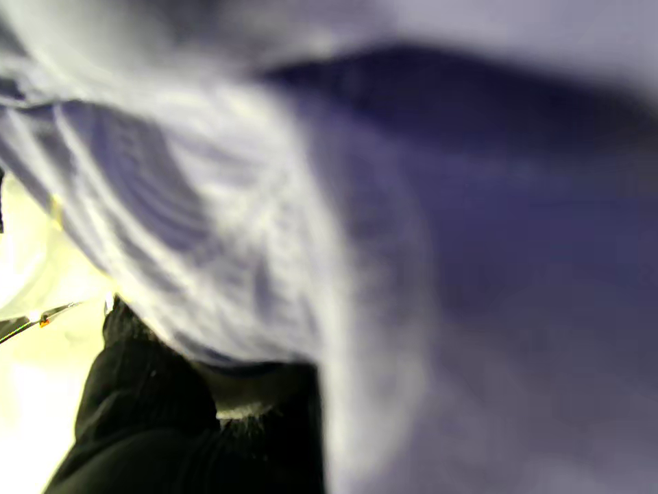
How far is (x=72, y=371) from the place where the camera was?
0.743m

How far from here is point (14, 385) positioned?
0.741 meters

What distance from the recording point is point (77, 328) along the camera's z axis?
0.813 m

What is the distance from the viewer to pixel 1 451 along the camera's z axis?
26.61 inches
